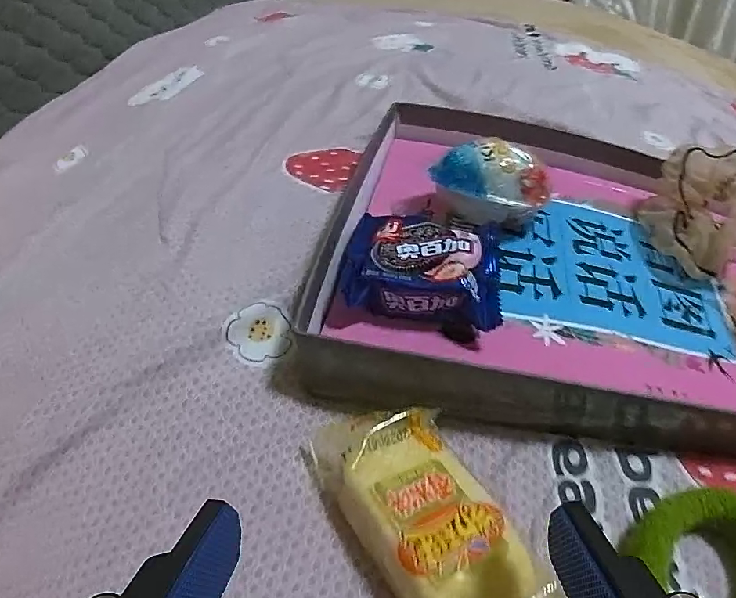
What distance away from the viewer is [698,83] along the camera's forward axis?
2.064 ft

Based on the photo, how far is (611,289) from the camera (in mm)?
243

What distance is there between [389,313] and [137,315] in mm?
122

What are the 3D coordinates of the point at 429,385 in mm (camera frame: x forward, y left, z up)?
(183, -24, -33)

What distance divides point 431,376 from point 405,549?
0.07 meters

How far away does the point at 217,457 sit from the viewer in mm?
170

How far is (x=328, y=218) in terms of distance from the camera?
0.914 ft

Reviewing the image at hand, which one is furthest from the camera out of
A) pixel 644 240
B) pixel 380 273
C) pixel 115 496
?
pixel 644 240

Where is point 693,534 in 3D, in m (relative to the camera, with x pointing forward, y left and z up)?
(0.144, -0.131, -0.090)

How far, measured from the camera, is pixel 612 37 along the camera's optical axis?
833mm

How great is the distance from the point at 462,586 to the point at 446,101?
38.2 cm

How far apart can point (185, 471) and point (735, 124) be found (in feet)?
2.38

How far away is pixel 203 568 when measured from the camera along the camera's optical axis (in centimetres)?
8.6

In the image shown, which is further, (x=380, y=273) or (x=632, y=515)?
(x=380, y=273)

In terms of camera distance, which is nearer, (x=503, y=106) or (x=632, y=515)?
(x=632, y=515)

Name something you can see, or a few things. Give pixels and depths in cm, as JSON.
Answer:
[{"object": "bed", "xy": [78, 328], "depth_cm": 20.9}, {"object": "yellow snack packet", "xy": [434, 531], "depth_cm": 13.1}, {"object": "tray", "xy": [564, 402], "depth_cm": 17.4}, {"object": "blue packet", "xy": [419, 269], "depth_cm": 21.3}]

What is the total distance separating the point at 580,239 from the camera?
273 mm

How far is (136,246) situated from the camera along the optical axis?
0.25 meters
